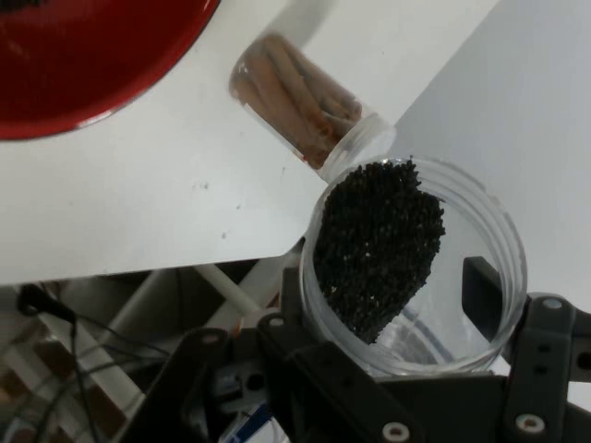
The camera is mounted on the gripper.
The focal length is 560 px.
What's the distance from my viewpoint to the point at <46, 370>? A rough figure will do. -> 162 cm
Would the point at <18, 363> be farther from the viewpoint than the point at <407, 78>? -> yes
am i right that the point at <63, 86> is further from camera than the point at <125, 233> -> no
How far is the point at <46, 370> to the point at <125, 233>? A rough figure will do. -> 136 cm
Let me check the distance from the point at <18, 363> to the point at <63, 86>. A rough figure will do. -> 154 cm
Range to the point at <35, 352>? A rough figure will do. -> 161 cm
